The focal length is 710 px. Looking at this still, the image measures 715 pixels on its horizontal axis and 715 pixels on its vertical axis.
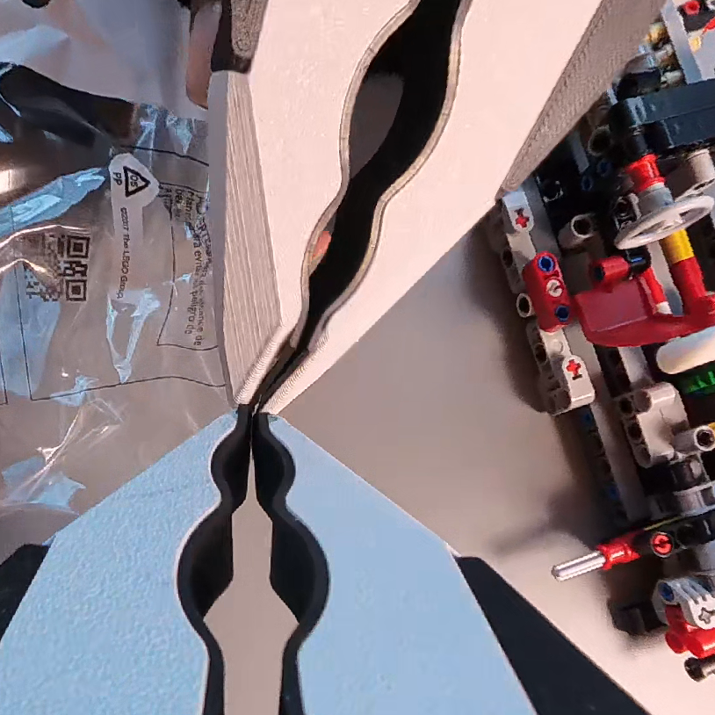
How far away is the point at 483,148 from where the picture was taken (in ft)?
0.484

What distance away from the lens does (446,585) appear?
0.291 ft

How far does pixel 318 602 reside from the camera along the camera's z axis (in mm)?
88

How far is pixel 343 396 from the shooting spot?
0.223 m

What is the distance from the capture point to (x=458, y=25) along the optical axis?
0.453ft

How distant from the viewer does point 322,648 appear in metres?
0.076

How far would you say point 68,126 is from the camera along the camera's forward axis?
0.179 m
